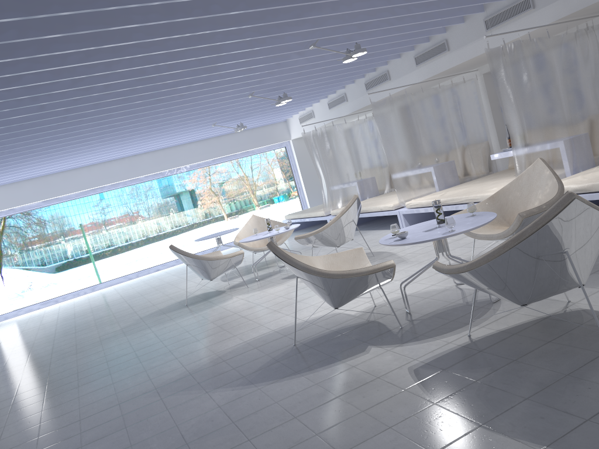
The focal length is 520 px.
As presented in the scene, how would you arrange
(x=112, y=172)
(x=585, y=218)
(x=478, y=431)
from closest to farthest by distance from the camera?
(x=478, y=431) → (x=585, y=218) → (x=112, y=172)

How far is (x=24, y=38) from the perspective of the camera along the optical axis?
333 cm

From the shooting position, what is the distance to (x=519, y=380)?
232cm

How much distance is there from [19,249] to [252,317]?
8696mm

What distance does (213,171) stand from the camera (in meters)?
13.2

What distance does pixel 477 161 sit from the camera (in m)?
7.89

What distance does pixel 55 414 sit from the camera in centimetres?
361

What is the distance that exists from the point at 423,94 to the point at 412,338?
16.9 ft

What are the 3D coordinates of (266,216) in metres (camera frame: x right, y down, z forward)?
(-0.87, -0.21, 13.70)

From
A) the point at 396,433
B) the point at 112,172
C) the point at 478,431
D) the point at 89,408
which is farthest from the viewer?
the point at 112,172

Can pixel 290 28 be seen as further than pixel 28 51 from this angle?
Yes

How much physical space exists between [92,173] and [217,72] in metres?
5.75

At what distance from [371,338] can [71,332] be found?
4681mm

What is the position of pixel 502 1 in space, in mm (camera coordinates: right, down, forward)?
(2356, -2594, 6029)

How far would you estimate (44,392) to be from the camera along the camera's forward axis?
422 centimetres

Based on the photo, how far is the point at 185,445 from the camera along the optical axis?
2.59 metres

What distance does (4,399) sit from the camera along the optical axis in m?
4.33

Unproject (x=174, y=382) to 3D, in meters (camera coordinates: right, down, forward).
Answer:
(-0.86, 1.09, 3.59)

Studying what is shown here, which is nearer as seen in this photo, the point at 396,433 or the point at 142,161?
the point at 396,433

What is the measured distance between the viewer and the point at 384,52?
7356 mm

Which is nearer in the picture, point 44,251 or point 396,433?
point 396,433

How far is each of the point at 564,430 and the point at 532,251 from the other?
0.82 m

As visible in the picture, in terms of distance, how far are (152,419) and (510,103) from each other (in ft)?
14.3
